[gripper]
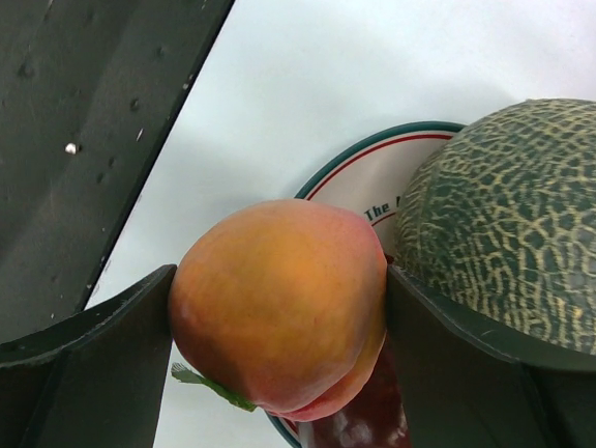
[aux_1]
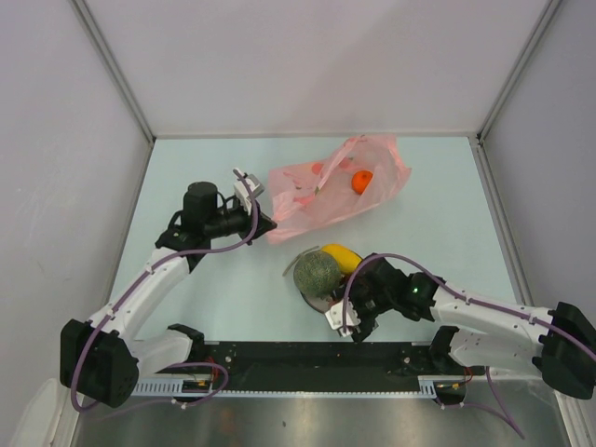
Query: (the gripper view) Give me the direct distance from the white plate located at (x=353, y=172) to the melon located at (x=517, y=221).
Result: 3.3 inches
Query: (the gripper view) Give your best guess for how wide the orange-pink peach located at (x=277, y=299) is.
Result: 2.6 inches
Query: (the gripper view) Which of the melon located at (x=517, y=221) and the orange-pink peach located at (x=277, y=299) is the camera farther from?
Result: the melon
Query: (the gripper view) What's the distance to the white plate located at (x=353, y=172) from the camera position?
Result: 7.8 inches
